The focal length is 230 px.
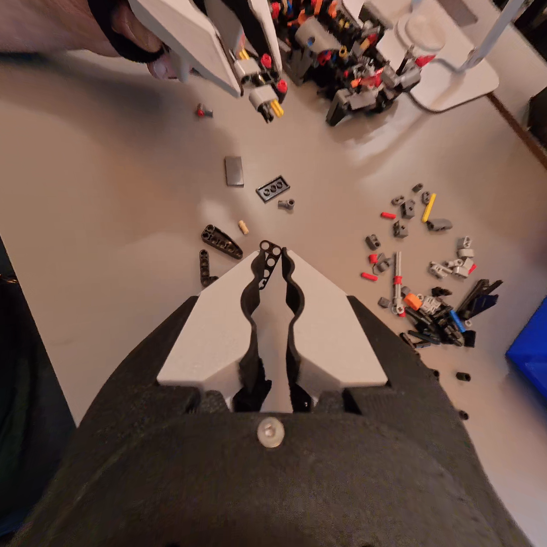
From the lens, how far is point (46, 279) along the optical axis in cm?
17.5

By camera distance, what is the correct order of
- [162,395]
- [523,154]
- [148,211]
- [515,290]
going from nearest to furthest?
[162,395] → [148,211] → [515,290] → [523,154]

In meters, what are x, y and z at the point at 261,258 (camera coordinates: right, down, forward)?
(-0.006, -0.008, 0.124)

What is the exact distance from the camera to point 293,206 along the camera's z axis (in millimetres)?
224

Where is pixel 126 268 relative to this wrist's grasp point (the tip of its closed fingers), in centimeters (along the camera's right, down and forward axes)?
(-12.0, 1.1, 3.5)

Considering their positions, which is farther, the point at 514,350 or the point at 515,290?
the point at 515,290

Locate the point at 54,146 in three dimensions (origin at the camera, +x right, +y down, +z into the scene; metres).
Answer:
(-0.193, -0.112, 0.202)

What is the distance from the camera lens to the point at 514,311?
0.243 metres

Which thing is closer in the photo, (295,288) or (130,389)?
(130,389)

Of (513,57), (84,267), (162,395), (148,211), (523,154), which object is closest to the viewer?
(162,395)

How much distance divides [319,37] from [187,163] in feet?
0.606

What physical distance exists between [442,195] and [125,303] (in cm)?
34.4

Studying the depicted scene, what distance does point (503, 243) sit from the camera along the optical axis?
0.264 m

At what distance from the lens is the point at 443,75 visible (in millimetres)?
317

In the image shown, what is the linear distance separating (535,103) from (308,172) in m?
0.377

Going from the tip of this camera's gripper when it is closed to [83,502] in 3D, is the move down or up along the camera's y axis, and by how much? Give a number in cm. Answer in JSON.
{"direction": "down", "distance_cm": 5.5}

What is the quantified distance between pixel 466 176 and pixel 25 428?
20.86 inches

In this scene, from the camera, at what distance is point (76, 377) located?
16.3cm

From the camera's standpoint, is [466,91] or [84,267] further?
[466,91]

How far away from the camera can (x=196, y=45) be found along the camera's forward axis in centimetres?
11.5

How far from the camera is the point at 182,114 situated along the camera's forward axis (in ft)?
0.768

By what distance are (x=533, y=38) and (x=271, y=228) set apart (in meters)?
2.110

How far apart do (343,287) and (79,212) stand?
238 millimetres

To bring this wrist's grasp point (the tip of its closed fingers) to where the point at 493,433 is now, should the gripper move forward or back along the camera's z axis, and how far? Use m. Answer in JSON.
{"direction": "forward", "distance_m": 0.052}

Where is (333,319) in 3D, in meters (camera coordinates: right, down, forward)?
(0.022, 0.017, 0.083)

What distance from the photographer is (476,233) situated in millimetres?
261

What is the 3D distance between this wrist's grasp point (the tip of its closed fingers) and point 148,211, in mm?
128
